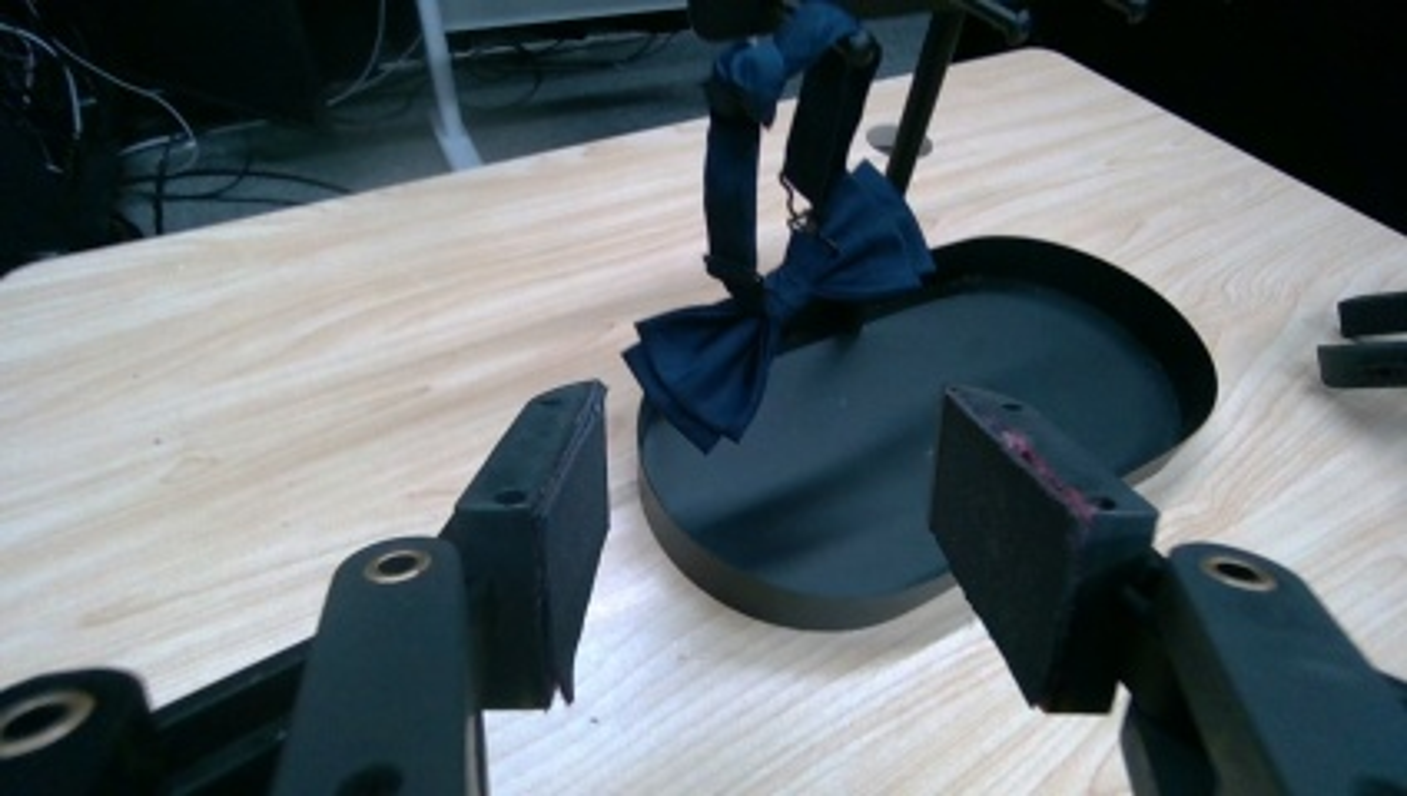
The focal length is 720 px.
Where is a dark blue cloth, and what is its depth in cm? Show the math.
Pixel: (701, 356)
Edge pixels: (655, 404), (915, 221)
Apparent size = √((915 - 655)² + (404 - 221)²) = 318 px
Physical size ≈ 11.6 cm
Depth = focal length × physical size / apparent size = 720 × 11.6 / 318 = 26.3 cm
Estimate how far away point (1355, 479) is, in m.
0.344
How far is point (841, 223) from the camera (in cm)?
25.7
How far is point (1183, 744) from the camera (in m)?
0.063
